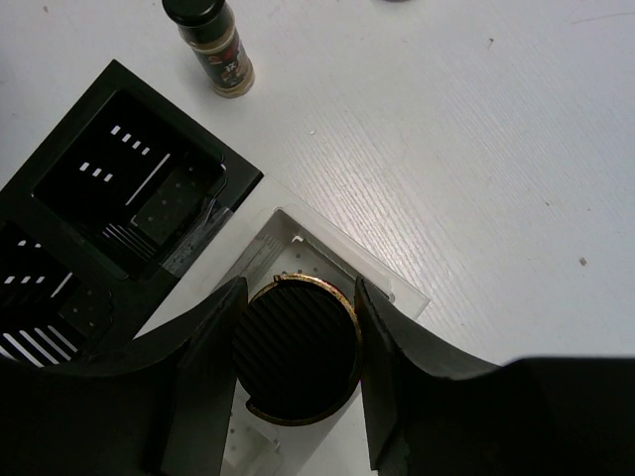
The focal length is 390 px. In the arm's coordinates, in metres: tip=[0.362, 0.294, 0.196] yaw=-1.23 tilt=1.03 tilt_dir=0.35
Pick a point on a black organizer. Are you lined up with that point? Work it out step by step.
Black organizer: at (126, 180)
Going straight down, the gripper lands at: (301, 286)
Gap right in the image ~ -0.132 m
Gap up in the image ~ 0.079 m
Image right, in the arm's axes = (cos(yaw), sin(yaw)) = (cos(-1.23), sin(-1.23)) = (0.334, -0.942)
Image up, in the arm's axes = (-sin(yaw), cos(yaw)) = (0.942, 0.334)
Move = gap right * image right + gap up * image up = -0.132 * (0.334, -0.942) + 0.079 * (0.942, 0.334) = (0.030, 0.151) m
Goal = tip + move = (0.362, 0.294) + (0.030, 0.151) = (0.392, 0.445) m
Distance to move = sqrt(0.030**2 + 0.151**2) = 0.154 m
Lined up (within 0.02 m)? 0.154 >= 0.02, so no
